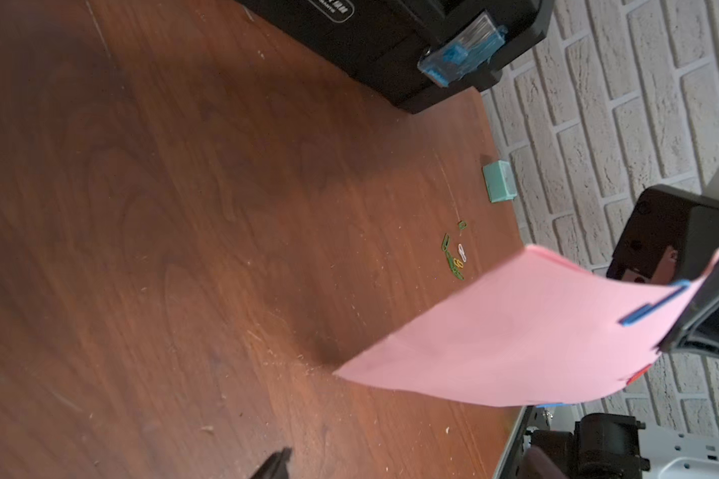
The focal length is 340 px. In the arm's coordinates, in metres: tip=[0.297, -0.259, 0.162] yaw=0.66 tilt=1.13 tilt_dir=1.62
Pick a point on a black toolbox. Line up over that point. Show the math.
Black toolbox: pixel (373, 12)
Going straight down, the gripper lands at: (195, 435)
Offset right in the image ≈ 0.040 m
Offset up in the image ≈ 0.286 m
Image right, in the arm's axes = (cos(yaw), sin(yaw)) = (cos(0.66), sin(0.66)) = (0.790, 0.613)
Image up, in the arm's axes = (-sin(yaw), cos(yaw)) = (-0.613, 0.790)
Move = offset right × image right + offset up × image up = 0.040 × (0.790, 0.613) + 0.286 × (-0.613, 0.790) = (-0.144, 0.250) m
Goal = tip + move = (0.297, -0.259) + (-0.144, 0.250) = (0.153, -0.009) m
Length of the move = √((-0.144)² + 0.250²) = 0.289 m
Lined up before moving (within 0.02 m)? 0.289 ≥ 0.02, so no
